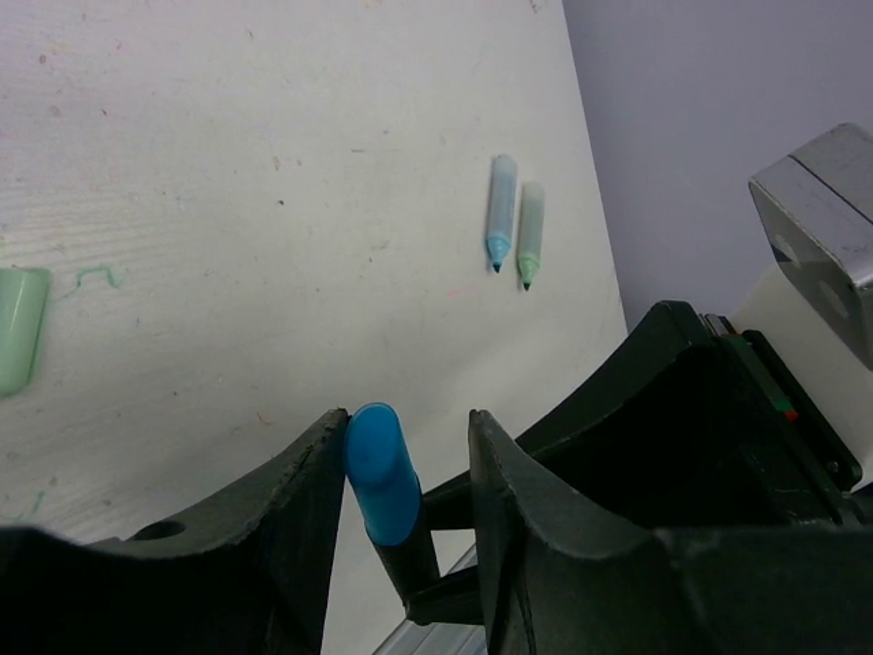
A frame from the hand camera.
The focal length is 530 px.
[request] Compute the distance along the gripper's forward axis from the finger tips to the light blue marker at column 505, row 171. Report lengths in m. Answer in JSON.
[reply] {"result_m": 0.310}
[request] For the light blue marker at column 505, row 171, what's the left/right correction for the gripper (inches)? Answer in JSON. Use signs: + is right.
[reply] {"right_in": 2.4}
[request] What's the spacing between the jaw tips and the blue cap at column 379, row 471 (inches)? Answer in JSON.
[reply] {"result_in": 0.7}
